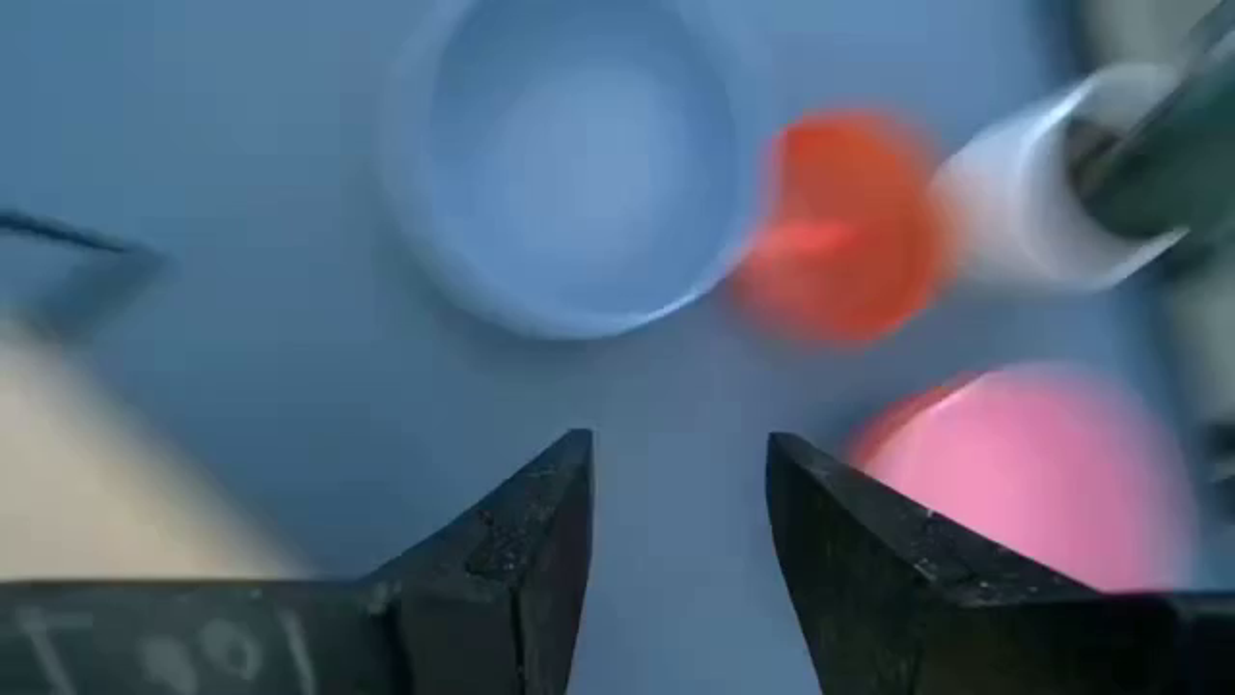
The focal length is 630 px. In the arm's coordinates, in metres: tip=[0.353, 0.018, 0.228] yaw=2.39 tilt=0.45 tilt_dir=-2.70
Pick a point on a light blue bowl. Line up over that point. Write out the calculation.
Light blue bowl: pixel (577, 157)
Where the gripper would land: (562, 409)
Gap right in the picture ≈ 0.004 m
Gap up in the picture ≈ 0.126 m
Picture right, in the arm's axes = (cos(yaw), sin(yaw)) = (cos(2.39), sin(2.39)) = (-0.731, 0.683)
Picture up, in the arm's axes = (-sin(yaw), cos(yaw)) = (-0.683, -0.731)
Move = gap right × picture right + gap up × picture up = 0.004 × (-0.731, 0.683) + 0.126 × (-0.683, -0.731) = (-0.089, -0.089) m
Goal = tip + move = (0.353, 0.018) + (-0.089, -0.089) = (0.264, -0.071) m
Length of the move = √((-0.089)² + (-0.089)²) = 0.126 m
Lined up before moving (within 0.02 m)? 0.126 ≥ 0.02, so no
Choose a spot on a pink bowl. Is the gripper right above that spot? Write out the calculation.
Pink bowl: pixel (1035, 473)
Where the gripper would land: (562, 409)
Gap right in the picture ≈ 0.227 m
Gap up in the picture ≈ -0.031 m
Picture right, in the arm's axes = (cos(yaw), sin(yaw)) = (cos(2.39), sin(2.39)) = (-0.731, 0.683)
Picture up, in the arm's axes = (-sin(yaw), cos(yaw)) = (-0.683, -0.731)
Move = gap right × picture right + gap up × picture up = 0.227 × (-0.731, 0.683) + (-0.031) × (-0.683, -0.731) = (-0.145, 0.178) m
Goal = tip + move = (0.353, 0.018) + (-0.145, 0.178) = (0.208, 0.196) m
Length of the move = √((-0.145)² + 0.178²) = 0.230 m
Lined up (within 0.02 m)? 0.230 ≥ 0.02, so no
